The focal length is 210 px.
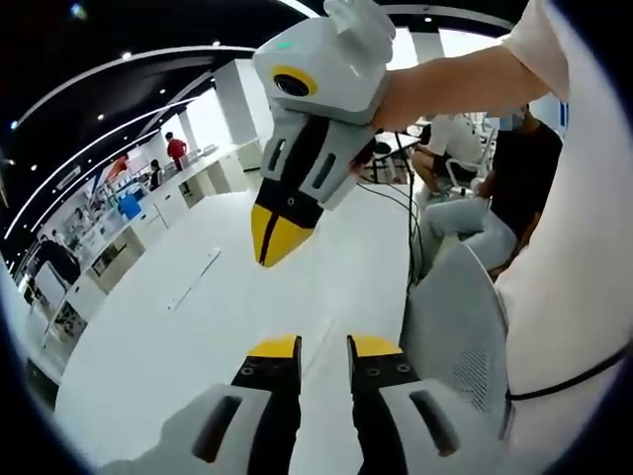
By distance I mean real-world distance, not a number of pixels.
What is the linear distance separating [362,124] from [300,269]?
1.376 ft

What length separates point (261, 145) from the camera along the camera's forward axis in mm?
3577

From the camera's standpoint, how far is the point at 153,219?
6.194 feet

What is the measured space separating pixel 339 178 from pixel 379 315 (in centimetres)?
30.8

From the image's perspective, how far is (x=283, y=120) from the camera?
5.75 inches

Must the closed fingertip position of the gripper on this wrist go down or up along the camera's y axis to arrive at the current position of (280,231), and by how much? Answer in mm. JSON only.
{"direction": "up", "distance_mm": 56}

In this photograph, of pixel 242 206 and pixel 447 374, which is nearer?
pixel 447 374

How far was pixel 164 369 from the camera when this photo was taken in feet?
1.022

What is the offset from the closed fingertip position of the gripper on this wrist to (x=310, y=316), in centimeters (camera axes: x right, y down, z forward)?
(-2.1, 10.4, 27.1)

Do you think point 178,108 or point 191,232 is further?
point 178,108

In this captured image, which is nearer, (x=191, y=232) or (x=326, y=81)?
(x=326, y=81)

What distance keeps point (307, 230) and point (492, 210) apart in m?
0.930

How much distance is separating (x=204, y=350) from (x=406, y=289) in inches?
17.86

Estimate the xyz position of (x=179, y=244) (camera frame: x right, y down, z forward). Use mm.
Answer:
(-621, 28, 759)

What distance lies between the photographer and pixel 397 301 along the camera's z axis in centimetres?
37.7

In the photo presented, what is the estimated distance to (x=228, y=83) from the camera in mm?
2983

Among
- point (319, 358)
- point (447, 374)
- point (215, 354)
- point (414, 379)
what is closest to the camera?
point (414, 379)

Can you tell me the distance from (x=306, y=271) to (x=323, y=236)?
13.5cm

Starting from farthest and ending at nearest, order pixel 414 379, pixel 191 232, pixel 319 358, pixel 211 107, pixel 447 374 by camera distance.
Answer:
pixel 211 107
pixel 191 232
pixel 319 358
pixel 447 374
pixel 414 379

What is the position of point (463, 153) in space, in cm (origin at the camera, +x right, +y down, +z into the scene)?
(107.9, -64.6, 123.4)

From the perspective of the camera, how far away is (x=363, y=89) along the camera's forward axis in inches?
3.69

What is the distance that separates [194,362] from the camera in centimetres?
33.2

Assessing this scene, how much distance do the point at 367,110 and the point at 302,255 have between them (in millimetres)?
462

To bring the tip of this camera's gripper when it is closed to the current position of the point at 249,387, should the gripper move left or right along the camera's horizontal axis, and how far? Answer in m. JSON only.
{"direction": "left", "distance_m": 0.025}

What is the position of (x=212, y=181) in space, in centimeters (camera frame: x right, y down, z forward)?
(-177.1, -91.7, 295.6)

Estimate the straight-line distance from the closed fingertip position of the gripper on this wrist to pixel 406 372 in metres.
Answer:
0.068

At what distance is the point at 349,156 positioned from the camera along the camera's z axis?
0.134m
